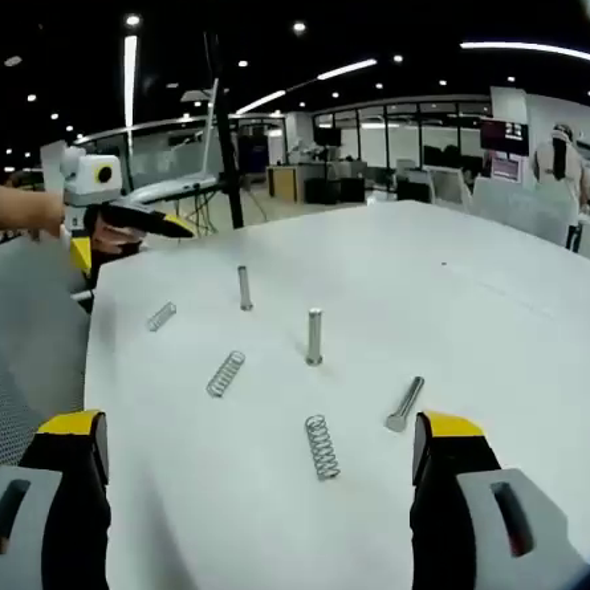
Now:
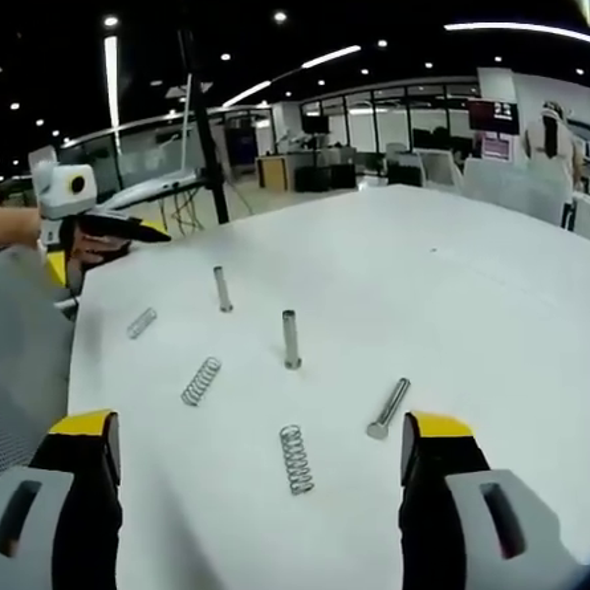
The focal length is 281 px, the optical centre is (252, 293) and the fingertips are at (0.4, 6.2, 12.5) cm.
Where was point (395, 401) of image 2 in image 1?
[412, 396]
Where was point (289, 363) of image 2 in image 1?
[311, 360]
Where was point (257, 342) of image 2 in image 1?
[278, 340]
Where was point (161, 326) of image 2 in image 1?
[180, 321]
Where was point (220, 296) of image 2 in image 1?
[242, 294]
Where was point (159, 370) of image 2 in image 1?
[180, 363]
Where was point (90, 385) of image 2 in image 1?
[106, 375]
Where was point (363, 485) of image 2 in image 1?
[384, 474]
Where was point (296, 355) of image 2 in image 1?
[318, 353]
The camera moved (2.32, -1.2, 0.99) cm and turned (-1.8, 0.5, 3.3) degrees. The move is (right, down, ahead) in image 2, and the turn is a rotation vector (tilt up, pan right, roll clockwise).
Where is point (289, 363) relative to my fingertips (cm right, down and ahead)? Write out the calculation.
In image 1: (311, 360)
Lens distortion: small
Corrected for the turn = (311, 360) rotated by (1.8, -0.5, -3.3) degrees = (312, 347)
Parallax in x = 312 − 289 = 23 px
Pixels from centre = 312 − 252 = 60 px
Depth = (focal length × move right − pixels from centre × move ahead) ÷ parallax = (281 × 2.32 − 60 × 0.99) ÷ 23 = (651.92 − 59.4) ÷ 23 = 592.52 ÷ 23 = 25.8 cm
Right of the camera ≈ 3.5 cm
Down from the camera ≈ 6.6 cm
Offset = (right, down, depth) − fingertips = (3.5, 6.6, 25.8) − (0.4, 6.2, 12.5) = (3.1, 0.4, 13.3) cm
Between the fingers? no
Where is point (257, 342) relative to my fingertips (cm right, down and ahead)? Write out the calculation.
In image 1: (278, 340)
Lens distortion: small
Corrected for the turn = (278, 340) rotated by (1.8, -0.5, -3.3) degrees = (278, 329)
Parallax in x = 278 − 257 = 21 px
Pixels from centre = 278 − 252 = 26 px
Depth = (focal length × move right − pixels from centre × move ahead) ÷ parallax = (281 × 2.32 − 26 × 0.99) ÷ 21 = (651.92 − 25.74) ÷ 21 = 626.18 ÷ 21 = 29.8 cm
Right of the camera = (x − centre x) × depth ÷ focal length = (257 − 252) × 29.8 ÷ 281 = 0.5 cm
Down from the camera = (y − centre y) × depth ÷ focal length = (342 − 293) × 29.8 ÷ 281 = 5.2 cm
Offset = (right, down, depth) − fingertips = (0.5, 5.2, 29.8) − (0.4, 6.2, 12.5) = (0.1, -1.0, 17.3) cm
Between the fingers? no
